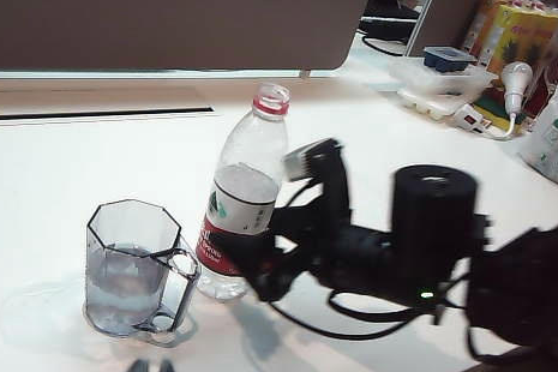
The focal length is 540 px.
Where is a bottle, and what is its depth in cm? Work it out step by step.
Pixel: (247, 180)
Edges: (213, 181), (275, 200)
Apparent size = sqrt((275 - 213)^2 + (200 - 181)^2) = 65 px
Real size ≈ 6.0 cm
Distance from the camera = focal length * real size / apparent size = 540 * 6.0 / 65 = 49.8 cm
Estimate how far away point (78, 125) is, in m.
0.829
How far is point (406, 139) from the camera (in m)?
1.044
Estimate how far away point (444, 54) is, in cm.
117.6
